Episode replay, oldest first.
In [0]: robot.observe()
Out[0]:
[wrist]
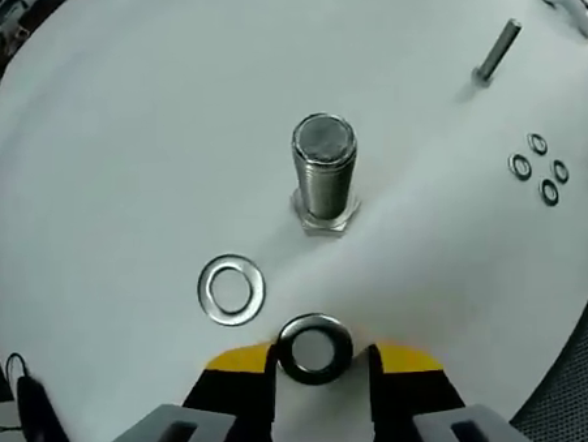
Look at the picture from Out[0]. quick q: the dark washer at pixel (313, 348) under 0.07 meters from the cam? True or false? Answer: false
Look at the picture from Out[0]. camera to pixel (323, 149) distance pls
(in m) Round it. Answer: 0.07
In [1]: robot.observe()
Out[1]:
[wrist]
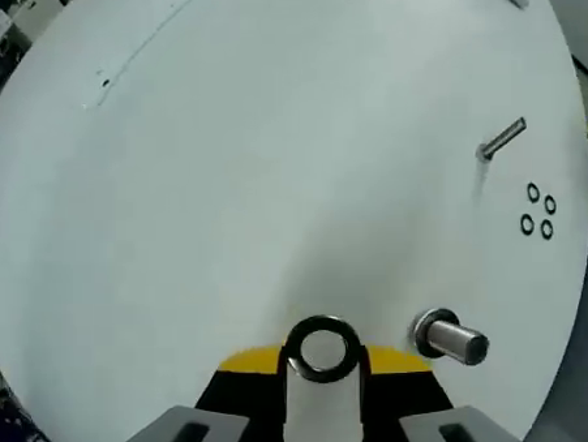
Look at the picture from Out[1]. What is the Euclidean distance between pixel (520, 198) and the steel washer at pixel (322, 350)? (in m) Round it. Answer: 0.21
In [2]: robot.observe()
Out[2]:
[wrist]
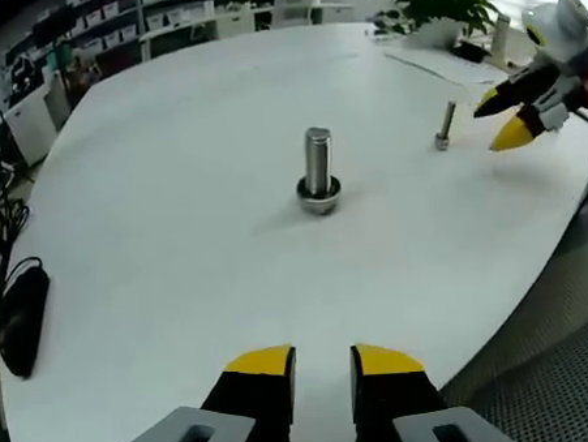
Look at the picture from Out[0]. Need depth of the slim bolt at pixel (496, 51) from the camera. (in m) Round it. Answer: 0.12
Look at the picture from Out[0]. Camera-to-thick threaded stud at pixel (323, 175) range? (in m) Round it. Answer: 0.08
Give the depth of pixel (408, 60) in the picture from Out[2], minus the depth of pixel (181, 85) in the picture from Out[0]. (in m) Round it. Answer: 0.38
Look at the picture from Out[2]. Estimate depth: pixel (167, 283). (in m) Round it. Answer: 0.19
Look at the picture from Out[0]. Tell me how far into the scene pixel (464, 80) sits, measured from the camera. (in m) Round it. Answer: 0.15
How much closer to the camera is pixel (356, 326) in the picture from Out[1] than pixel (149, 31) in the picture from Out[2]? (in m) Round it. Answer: 3.26
